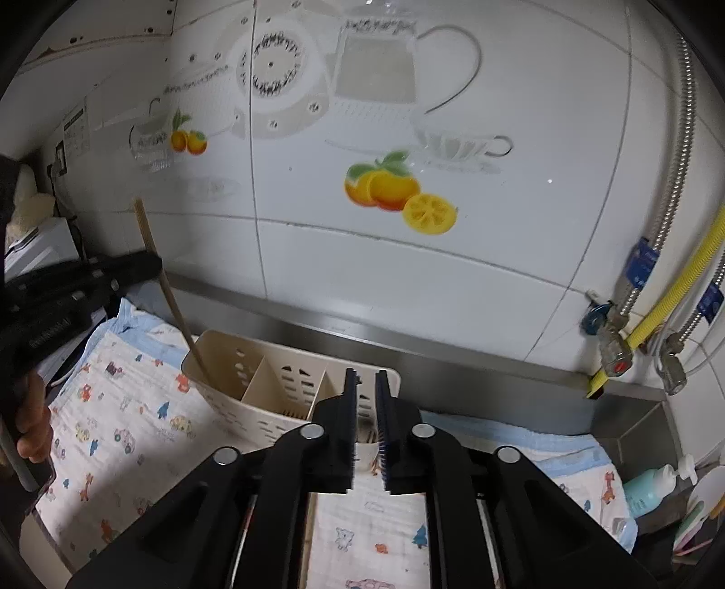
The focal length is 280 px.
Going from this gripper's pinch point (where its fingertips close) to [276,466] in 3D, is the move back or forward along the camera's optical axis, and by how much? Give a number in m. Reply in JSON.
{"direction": "back", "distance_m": 0.069}

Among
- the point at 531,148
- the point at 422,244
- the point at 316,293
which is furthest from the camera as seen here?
the point at 316,293

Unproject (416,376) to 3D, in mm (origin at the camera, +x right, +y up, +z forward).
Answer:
(65, -81, 320)

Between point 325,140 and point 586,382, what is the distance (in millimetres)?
409

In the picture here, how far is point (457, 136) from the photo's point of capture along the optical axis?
0.579 feet

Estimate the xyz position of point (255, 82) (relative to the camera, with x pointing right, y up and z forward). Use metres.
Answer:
(-0.096, 0.205, 0.177)

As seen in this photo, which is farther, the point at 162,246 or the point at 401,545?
the point at 162,246

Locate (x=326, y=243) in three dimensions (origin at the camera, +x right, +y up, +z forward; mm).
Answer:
(-35, 64, 272)

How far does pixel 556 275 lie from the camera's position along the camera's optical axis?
0.219m

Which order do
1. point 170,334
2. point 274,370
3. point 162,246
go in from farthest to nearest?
point 170,334 > point 162,246 > point 274,370

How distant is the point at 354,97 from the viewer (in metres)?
0.176

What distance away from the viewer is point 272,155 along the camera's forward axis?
22.4 cm

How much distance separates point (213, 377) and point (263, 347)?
7.4 cm

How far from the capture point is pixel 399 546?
21.9cm

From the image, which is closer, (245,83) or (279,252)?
(245,83)

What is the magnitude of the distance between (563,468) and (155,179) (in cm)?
69.9

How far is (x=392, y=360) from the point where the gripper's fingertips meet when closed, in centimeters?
18.8

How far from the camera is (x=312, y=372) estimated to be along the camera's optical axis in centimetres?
26.0

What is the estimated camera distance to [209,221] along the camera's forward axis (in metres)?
0.292

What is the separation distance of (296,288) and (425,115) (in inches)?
9.08

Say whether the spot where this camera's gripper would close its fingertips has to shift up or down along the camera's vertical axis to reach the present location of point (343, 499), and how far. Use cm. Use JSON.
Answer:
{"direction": "down", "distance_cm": 18.0}

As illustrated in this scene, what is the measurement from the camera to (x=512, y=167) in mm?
177

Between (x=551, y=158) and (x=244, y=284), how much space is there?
0.366 metres

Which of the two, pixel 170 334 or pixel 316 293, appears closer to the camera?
pixel 316 293

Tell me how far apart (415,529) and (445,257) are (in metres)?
0.295

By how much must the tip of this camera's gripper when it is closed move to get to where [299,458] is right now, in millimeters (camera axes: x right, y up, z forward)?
(-17, -3, -65)

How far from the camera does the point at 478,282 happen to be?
25.1 cm
